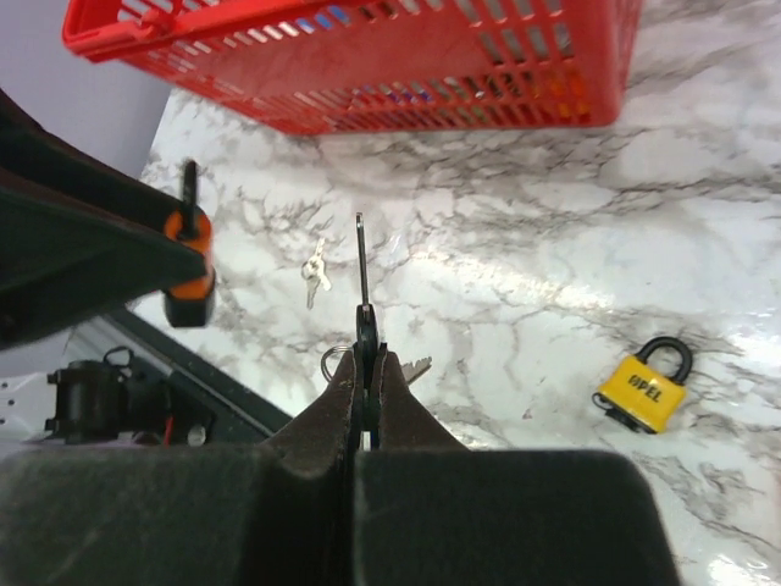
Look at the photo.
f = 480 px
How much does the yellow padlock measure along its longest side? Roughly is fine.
7 cm
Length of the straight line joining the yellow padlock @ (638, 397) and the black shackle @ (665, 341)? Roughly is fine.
5 cm
